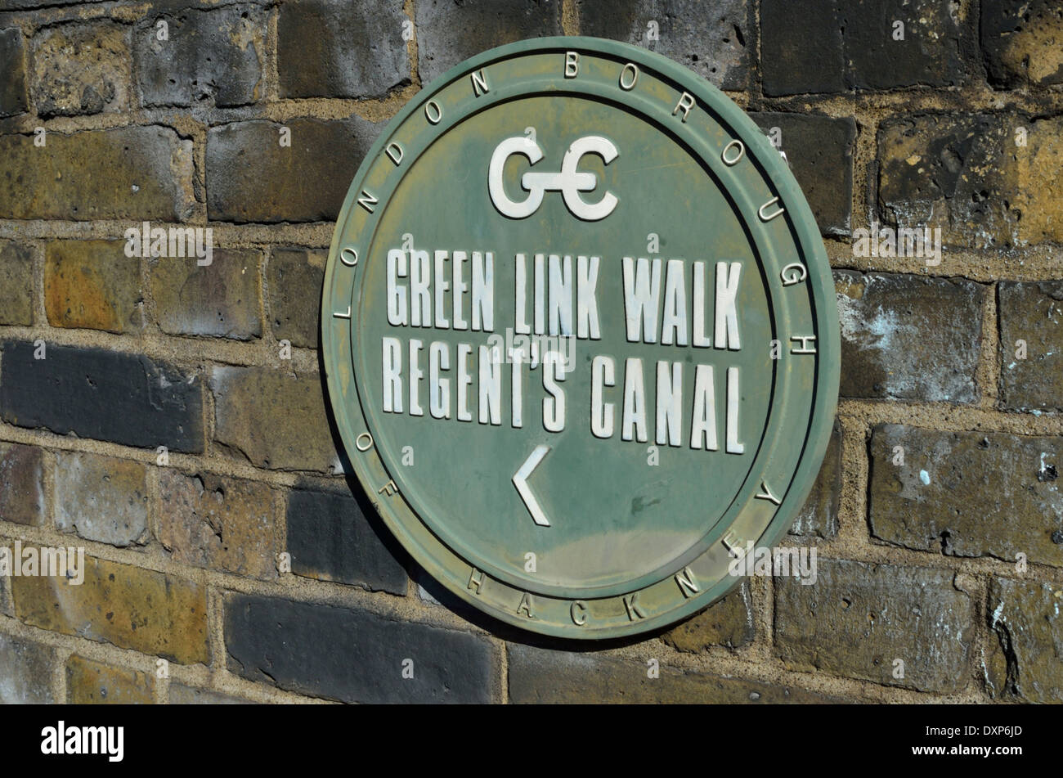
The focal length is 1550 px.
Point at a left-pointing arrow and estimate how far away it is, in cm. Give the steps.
Position in the image: (527, 489)
Edge pixels: (535, 447), (535, 523)
Size in pixels = 523 − 447 = 76 px
Actual size ≈ 4.2 cm
Depth = focal length × actual size / size in pixels = 1550 × 4.2 / 76 = 85.7 cm
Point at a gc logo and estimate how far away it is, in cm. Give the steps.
Position in the image: (552, 180)
Edge pixels: (487, 177), (616, 195)
Size in pixels = √((616 − 487)² + (195 − 177)²) = 130 px
Actual size ≈ 7.1 cm
Depth = focal length × actual size / size in pixels = 1550 × 7.1 / 130 = 84.7 cm
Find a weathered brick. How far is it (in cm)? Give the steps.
Position in the image: (633, 684)
Edge pixels: (511, 674), (843, 699)
Size in pixels = √((843 − 511)² + (699 − 674)²) = 333 px
Actual size ≈ 19.0 cm
Depth = focal length × actual size / size in pixels = 1550 × 19.0 / 333 = 88.4 cm
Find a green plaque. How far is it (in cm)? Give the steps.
Position in the image: (580, 335)
Edge pixels: (542, 42), (619, 632)
Size in pixels = √((619 − 542)² + (632 − 42)²) = 595 px
Actual size ≈ 32.7 cm
Depth = focal length × actual size / size in pixels = 1550 × 32.7 / 595 = 85.2 cm
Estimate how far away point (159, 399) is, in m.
1.006
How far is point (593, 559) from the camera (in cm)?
85.7
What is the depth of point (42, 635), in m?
1.090
